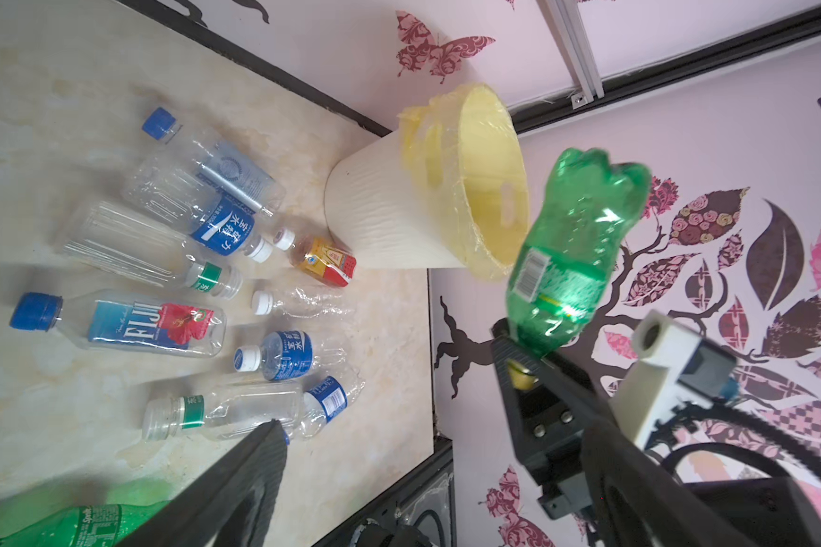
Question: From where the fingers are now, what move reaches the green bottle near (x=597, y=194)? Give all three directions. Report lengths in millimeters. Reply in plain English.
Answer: To get to the green bottle near (x=597, y=194): 105mm right, 33mm up and 130mm forward.

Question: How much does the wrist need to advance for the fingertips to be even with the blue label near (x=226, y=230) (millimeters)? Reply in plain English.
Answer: 302mm in the pointing direction.

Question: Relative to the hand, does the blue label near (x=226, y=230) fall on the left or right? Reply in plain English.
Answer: From what I can see, left.

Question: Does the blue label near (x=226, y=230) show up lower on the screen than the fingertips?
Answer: No.

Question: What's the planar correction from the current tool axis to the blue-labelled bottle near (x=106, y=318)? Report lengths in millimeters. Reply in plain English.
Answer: Aligning the claw with the blue-labelled bottle near (x=106, y=318) in the gripper's frame takes 307mm left and 96mm down.

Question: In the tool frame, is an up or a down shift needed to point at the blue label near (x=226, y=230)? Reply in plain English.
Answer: In the gripper's own frame, pointing straight at the blue label near (x=226, y=230) requires the gripper to move down.

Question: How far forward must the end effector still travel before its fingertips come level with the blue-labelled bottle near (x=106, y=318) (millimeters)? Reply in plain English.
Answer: Roughly 189mm ahead of the tips.

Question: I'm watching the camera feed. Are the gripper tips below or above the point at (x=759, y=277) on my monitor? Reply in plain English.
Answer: In the photo, the gripper tips are below the point at (x=759, y=277).

